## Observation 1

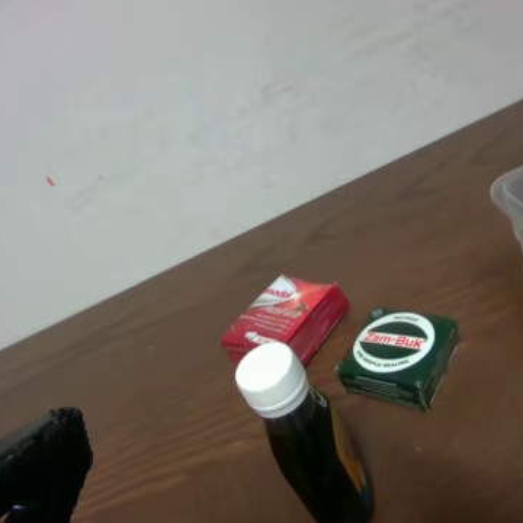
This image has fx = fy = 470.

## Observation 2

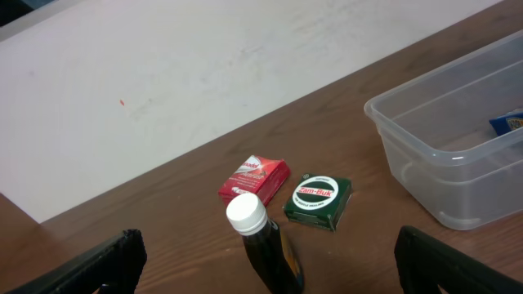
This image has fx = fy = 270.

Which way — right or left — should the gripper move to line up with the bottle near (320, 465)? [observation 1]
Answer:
right
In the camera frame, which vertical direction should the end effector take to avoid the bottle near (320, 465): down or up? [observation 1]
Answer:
up
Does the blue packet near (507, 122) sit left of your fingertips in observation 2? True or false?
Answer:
False.
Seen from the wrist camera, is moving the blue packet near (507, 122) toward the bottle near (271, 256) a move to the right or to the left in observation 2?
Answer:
left
